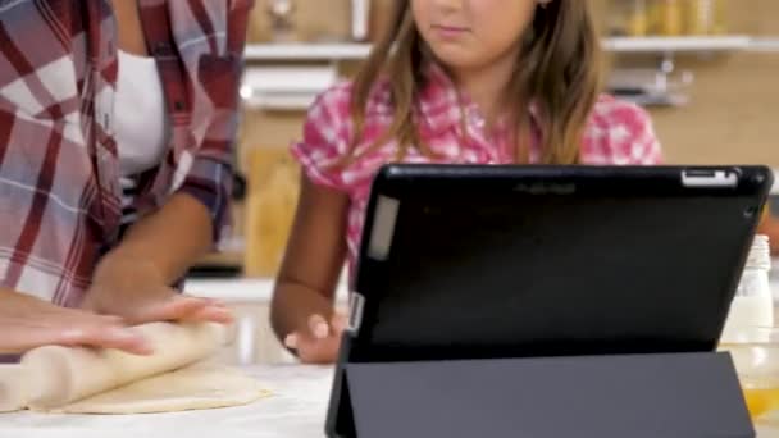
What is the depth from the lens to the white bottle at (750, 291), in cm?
146.2
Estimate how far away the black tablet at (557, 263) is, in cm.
129.6
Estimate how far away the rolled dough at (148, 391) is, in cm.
147.7
